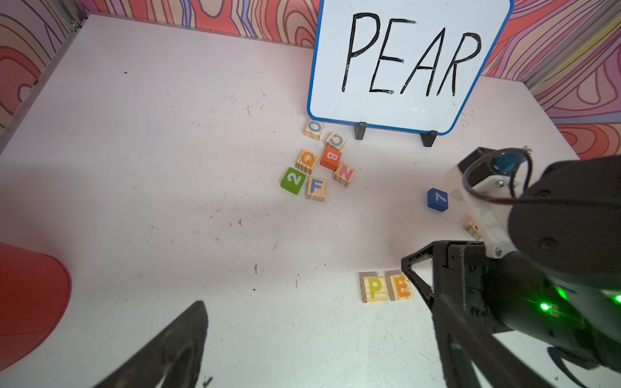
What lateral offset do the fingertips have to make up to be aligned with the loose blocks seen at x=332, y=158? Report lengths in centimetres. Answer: 3.6 right
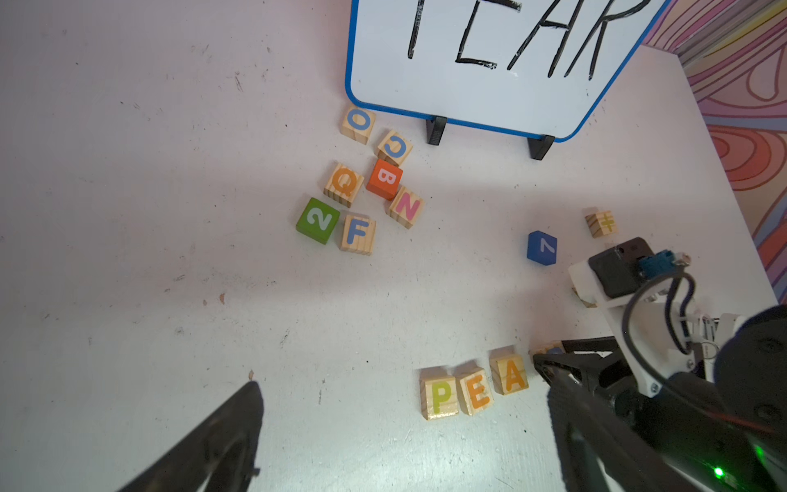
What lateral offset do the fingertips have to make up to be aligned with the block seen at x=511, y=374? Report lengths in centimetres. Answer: 11.4 right
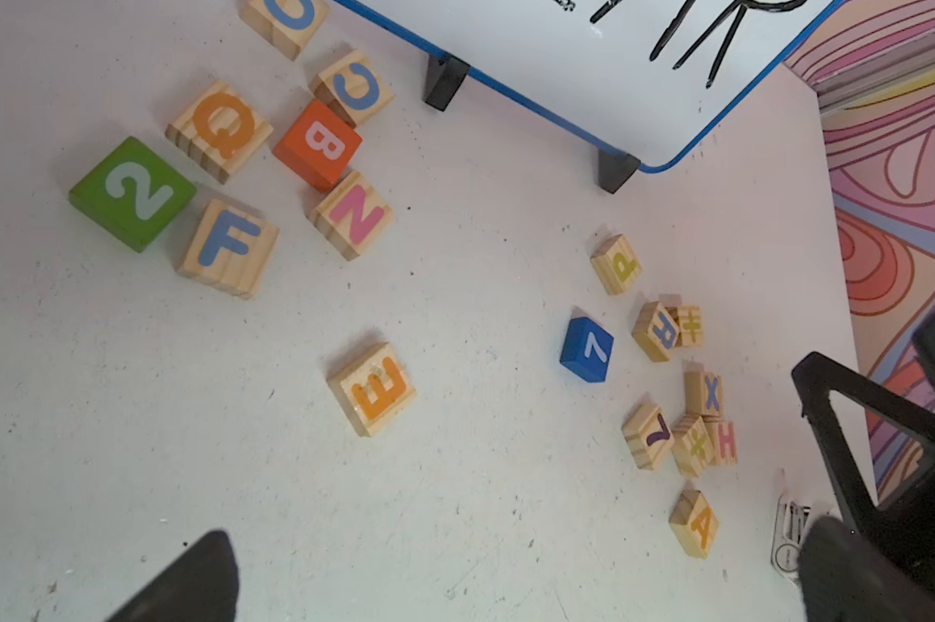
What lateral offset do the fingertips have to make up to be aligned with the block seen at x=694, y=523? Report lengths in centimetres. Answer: 13.6 right
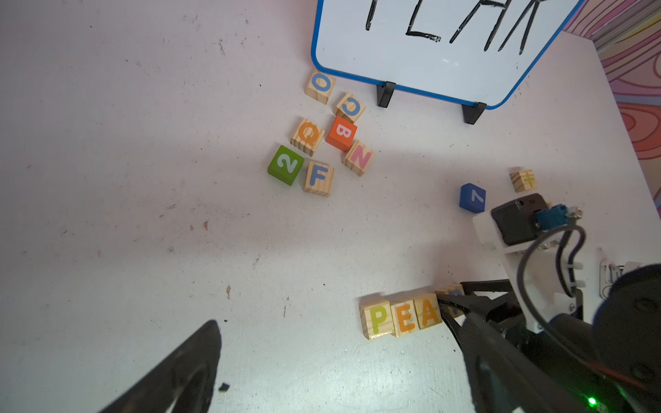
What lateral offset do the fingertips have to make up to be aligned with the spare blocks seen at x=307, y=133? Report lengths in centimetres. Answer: 2.8 left
